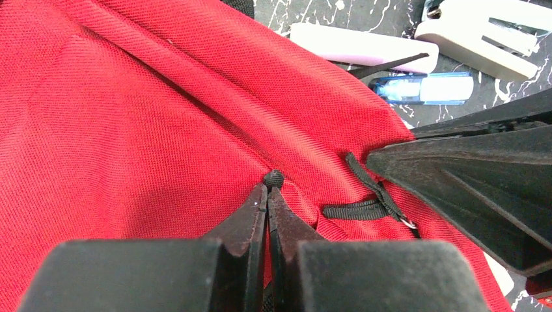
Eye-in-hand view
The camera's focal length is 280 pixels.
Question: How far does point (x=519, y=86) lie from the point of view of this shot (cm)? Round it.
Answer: 26 centimeters or so.

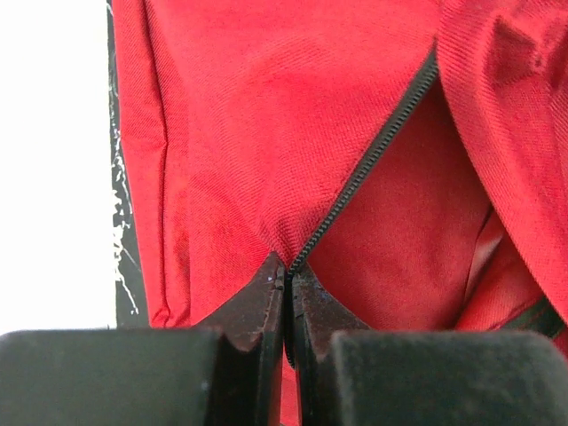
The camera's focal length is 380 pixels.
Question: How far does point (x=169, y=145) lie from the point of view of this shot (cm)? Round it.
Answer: 29 centimeters or so.

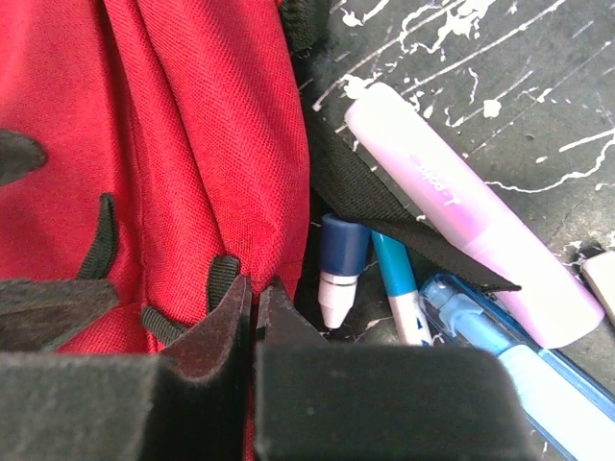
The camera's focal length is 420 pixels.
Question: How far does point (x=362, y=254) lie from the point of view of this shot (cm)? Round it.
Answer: 18 centimeters or so.

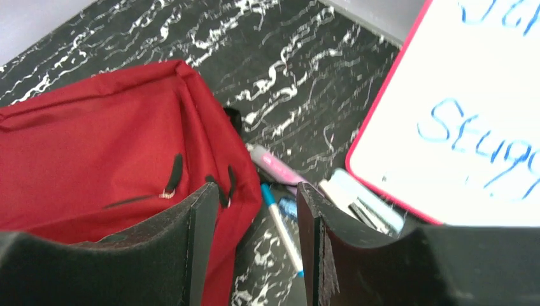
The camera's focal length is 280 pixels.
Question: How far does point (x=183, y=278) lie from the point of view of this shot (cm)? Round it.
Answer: 9 centimeters or so.

